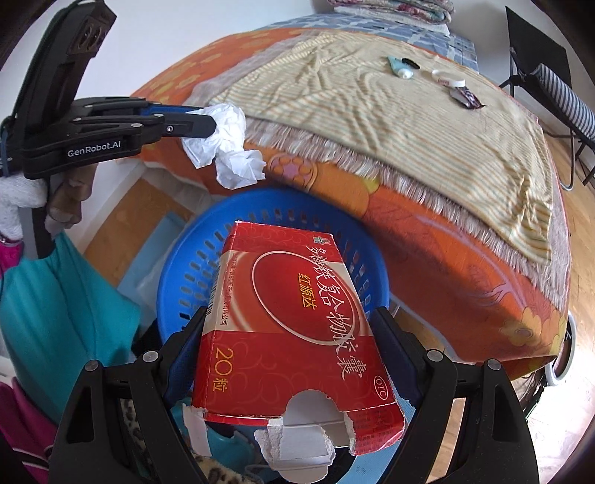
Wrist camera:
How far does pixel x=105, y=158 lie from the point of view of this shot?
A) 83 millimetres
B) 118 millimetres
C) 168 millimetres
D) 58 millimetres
A
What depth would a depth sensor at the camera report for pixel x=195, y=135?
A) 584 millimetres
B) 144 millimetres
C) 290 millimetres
B
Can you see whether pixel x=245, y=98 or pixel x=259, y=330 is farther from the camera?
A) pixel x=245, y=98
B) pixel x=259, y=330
A
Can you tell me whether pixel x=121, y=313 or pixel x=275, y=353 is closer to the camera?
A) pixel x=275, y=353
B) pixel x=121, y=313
A
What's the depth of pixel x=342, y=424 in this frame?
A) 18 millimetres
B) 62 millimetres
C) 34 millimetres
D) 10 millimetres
B
